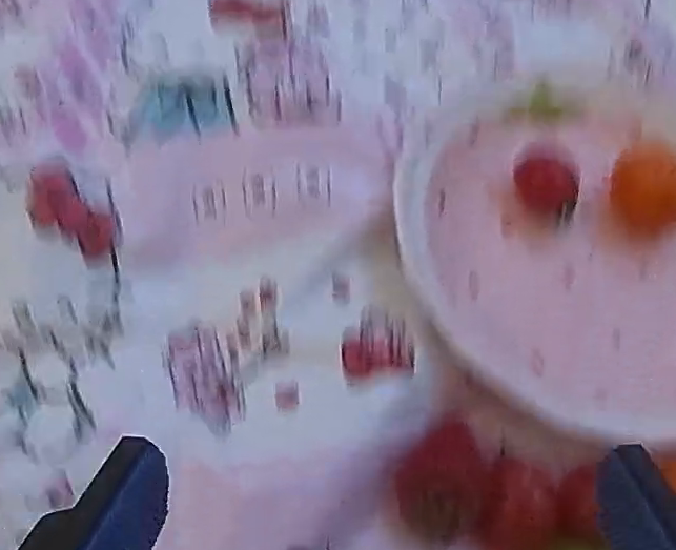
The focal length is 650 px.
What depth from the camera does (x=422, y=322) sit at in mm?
243

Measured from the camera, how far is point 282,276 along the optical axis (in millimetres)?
257

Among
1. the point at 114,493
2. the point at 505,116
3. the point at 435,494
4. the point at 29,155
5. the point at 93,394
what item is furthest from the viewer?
the point at 505,116

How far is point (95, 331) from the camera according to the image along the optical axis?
241 mm

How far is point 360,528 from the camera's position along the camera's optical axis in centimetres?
20.9

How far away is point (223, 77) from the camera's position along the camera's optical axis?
29.1 centimetres

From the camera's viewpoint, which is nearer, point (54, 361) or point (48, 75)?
point (54, 361)

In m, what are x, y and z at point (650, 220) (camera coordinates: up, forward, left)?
(0.026, 0.273, -0.143)

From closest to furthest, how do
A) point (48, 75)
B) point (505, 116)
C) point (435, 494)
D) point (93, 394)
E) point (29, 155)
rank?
point (435, 494) < point (93, 394) < point (29, 155) < point (48, 75) < point (505, 116)

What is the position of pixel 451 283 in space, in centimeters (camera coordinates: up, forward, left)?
(-0.3, 26.1, -4.6)

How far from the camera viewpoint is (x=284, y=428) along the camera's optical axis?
0.722 feet

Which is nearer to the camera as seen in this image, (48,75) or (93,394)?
(93,394)

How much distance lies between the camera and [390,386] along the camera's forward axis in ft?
0.75

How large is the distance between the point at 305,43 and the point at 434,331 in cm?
16.3

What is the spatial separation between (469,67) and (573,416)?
18.4cm

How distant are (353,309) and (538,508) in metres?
0.10

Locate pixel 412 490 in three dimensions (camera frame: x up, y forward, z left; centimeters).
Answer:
(-7.0, 20.2, -2.4)

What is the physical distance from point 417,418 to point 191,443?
8.0cm

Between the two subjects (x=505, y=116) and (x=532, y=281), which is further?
(x=505, y=116)

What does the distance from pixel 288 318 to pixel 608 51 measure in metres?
0.24

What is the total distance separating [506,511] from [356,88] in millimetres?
198

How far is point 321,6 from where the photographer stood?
1.091 feet

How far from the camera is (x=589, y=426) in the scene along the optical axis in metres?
0.21
